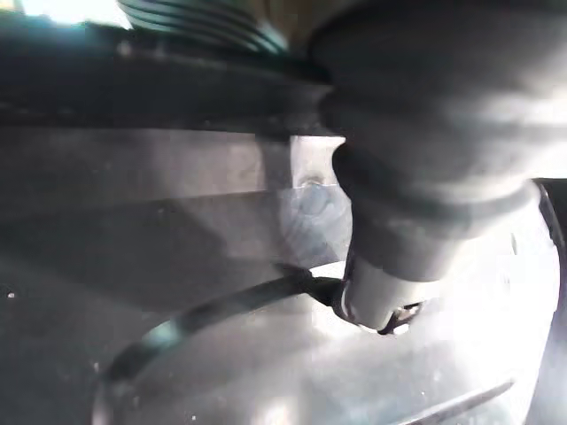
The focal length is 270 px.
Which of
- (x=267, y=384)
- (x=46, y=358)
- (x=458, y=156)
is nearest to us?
(x=458, y=156)

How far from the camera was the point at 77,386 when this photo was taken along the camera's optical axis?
0.110 metres

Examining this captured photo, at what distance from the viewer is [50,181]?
0.337 ft

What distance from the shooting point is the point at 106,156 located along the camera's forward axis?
0.352 feet

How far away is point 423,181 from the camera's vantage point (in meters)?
0.062

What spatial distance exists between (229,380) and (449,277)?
108mm

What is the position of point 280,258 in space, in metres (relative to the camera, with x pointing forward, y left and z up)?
(0.119, 0.005, -0.017)

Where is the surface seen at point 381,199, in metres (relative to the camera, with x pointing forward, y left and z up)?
(0.069, -0.024, 0.005)

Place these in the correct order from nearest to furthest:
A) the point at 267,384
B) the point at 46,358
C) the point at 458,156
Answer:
the point at 458,156 → the point at 46,358 → the point at 267,384

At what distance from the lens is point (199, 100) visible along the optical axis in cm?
8.1

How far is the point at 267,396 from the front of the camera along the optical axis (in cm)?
13.4

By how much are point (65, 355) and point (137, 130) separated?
3.78 inches

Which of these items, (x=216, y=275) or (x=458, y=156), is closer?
(x=458, y=156)

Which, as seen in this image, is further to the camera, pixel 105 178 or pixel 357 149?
pixel 105 178

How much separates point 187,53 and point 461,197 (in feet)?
0.229

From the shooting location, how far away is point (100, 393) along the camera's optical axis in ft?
0.369

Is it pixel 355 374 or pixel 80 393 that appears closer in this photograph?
pixel 80 393

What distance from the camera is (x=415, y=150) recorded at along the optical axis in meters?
0.059

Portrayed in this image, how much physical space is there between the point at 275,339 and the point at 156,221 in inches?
3.05

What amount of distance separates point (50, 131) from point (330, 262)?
12.3cm

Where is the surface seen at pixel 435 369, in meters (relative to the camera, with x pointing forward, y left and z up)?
(0.152, -0.082, -0.085)

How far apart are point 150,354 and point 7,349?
51mm

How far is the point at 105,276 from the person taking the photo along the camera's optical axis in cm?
11.2
